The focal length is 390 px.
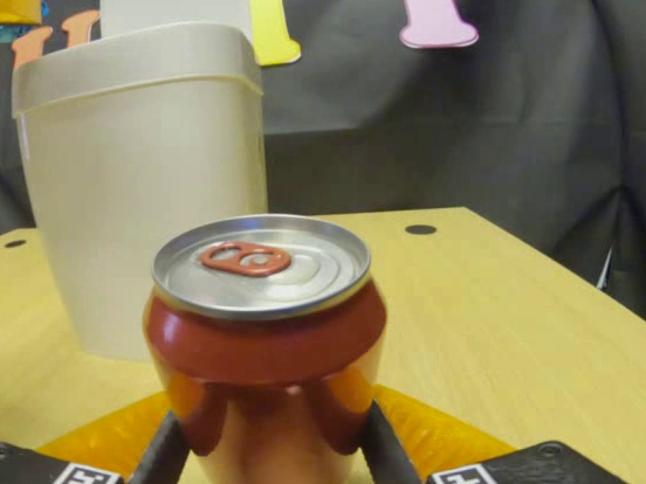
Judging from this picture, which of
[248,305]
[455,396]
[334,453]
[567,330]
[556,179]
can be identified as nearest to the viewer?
[248,305]

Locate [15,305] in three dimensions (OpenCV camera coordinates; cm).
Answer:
(-41.9, 11.0, 38.2)

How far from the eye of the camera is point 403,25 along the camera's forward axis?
644 mm

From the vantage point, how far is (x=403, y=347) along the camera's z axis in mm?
317

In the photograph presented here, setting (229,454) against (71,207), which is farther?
(71,207)

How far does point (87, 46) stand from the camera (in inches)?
7.91

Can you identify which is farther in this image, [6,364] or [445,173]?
[445,173]

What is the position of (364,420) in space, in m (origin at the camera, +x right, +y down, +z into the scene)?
(0.016, 0.069, 0.114)

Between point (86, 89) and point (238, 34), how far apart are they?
4.95 inches

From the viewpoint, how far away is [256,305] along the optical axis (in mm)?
78

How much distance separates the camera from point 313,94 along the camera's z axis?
71.1 centimetres

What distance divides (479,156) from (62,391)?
82.7 cm

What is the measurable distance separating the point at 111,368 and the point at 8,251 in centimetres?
62.2

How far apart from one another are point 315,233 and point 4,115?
45.17 inches

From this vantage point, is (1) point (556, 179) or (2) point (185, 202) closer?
(2) point (185, 202)

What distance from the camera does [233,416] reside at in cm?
8.4

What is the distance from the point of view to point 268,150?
748mm

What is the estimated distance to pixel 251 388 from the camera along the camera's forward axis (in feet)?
0.26

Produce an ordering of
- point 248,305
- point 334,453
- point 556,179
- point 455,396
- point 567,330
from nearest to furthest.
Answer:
point 248,305 < point 334,453 < point 455,396 < point 567,330 < point 556,179

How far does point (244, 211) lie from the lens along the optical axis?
28.9 centimetres

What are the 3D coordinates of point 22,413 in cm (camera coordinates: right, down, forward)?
(-23.4, 16.6, 19.7)

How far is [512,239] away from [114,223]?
1.892 feet

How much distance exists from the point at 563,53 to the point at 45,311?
1115mm
